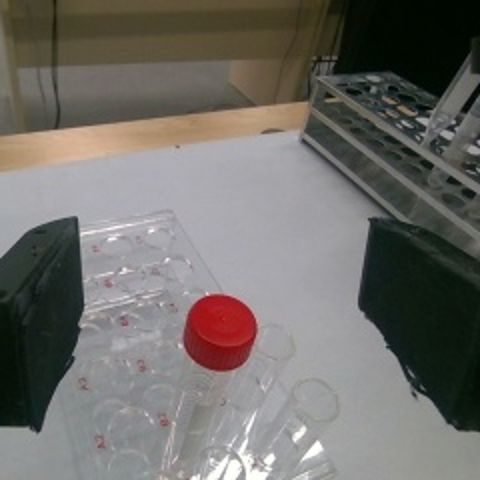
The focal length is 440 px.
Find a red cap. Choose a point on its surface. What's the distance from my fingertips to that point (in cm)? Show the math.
Where the fingertips would meet: at (216, 247), depth ≈ 11.2 cm
Red cap: at (221, 331), depth ≈ 12.4 cm
Forward = object depth − fingertip depth = 12.4 − 11.2 = 1.2 cm
Right of the fingertips ≈ 0.2 cm
Down from the fingertips ≈ 2.4 cm
Straight-line distance = √(forward² + right² + down²) = √(1.2² + 0.2² + 2.4²) = 2.7 cm
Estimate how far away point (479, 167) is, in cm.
33.0
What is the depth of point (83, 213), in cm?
35.6
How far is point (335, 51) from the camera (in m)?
1.76
